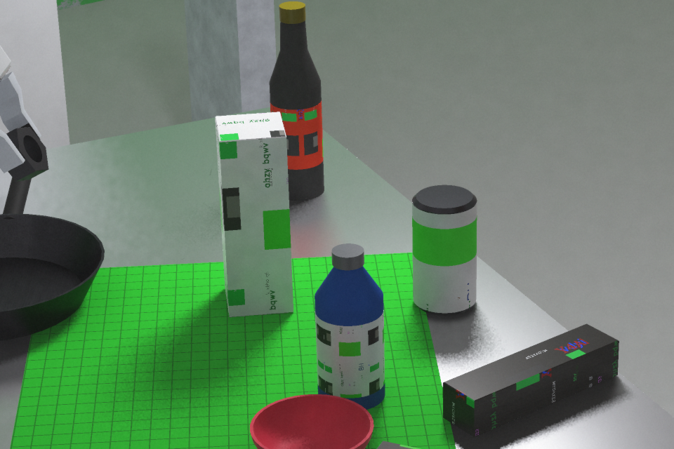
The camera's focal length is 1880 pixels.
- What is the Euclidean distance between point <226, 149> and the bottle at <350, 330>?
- 0.25 meters.
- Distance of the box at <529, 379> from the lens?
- 1.74 meters.
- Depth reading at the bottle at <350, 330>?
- 1.73 meters.
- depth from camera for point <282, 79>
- 2.16 meters.
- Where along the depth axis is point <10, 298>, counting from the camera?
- 1.99 meters.
